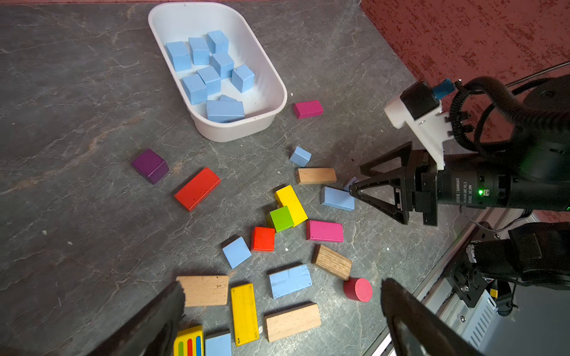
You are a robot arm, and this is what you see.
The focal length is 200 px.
Question: Keeping the small blue block at (291, 279) where it is, which way must the blue cube at (193, 83) be moved to reach it, right or left?
Answer: right

Question: In the camera view, which way is the blue cube at (193, 83) from the brown block at (331, 261): left or right?
Answer: left

Question: In the image, going from the brown block at (331, 261) to the blue cube at (193, 83), is the direction up or down?
Answer: up

Question: Image question: is the small blue block at (291, 279) up or down from the blue cube at (193, 83)?
Answer: down

